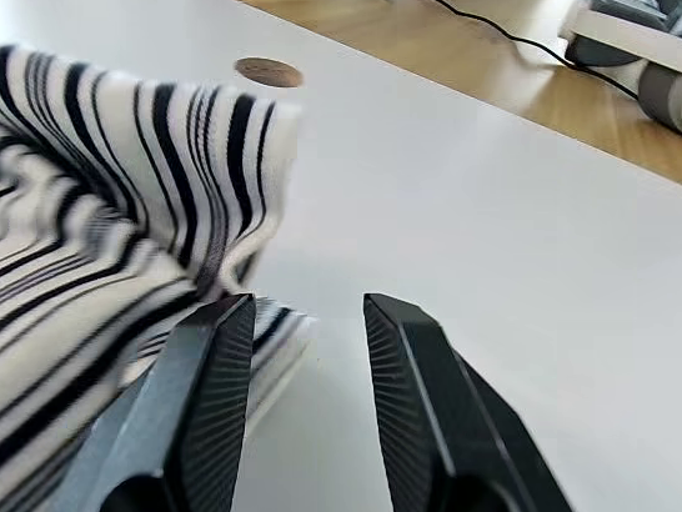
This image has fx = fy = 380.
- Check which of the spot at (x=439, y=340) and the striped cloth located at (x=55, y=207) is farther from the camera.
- the striped cloth located at (x=55, y=207)
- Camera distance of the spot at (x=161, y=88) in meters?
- 0.099 m
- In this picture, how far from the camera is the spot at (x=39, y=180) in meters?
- 0.115 m
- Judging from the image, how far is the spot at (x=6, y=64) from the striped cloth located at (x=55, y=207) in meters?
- 0.046 m
